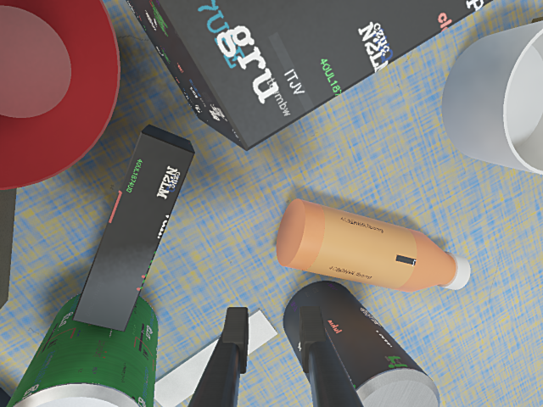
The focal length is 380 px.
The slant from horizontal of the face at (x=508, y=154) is 90 degrees.
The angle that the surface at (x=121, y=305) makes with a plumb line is 90 degrees.
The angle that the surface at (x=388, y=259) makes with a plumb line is 81 degrees.
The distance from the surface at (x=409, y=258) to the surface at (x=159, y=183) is 0.185 m.
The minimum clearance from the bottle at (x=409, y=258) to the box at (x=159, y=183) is 0.085 m.
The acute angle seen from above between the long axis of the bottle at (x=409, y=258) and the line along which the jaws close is 19 degrees.
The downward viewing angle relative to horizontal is 70 degrees.
